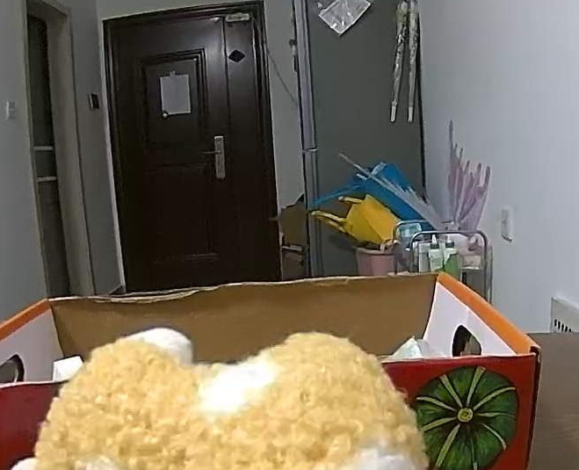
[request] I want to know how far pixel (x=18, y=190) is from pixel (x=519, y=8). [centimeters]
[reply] 253.1 centimeters.
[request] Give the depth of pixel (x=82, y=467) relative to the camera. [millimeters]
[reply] 133 millimeters.
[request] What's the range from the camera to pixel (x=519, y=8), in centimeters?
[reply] 157.3 centimeters.
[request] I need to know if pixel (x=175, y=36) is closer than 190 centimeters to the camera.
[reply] No.
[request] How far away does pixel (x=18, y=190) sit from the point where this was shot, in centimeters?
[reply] 315.1 centimeters.
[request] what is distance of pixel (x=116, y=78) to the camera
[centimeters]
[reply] 469.8 centimeters.
